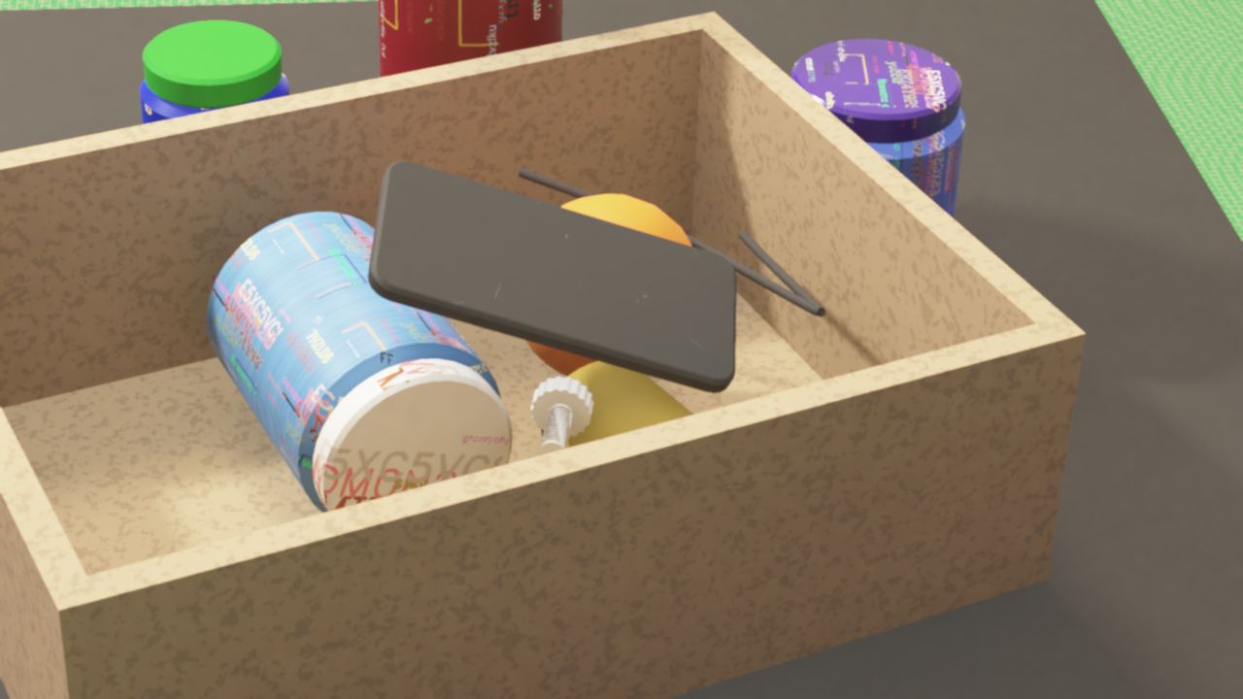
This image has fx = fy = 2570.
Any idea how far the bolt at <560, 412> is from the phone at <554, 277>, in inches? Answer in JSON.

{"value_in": 2.1}

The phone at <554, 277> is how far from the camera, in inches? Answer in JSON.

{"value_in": 40.0}

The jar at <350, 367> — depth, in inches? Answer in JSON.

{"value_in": 39.6}

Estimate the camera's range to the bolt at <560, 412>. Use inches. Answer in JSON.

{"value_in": 39.8}

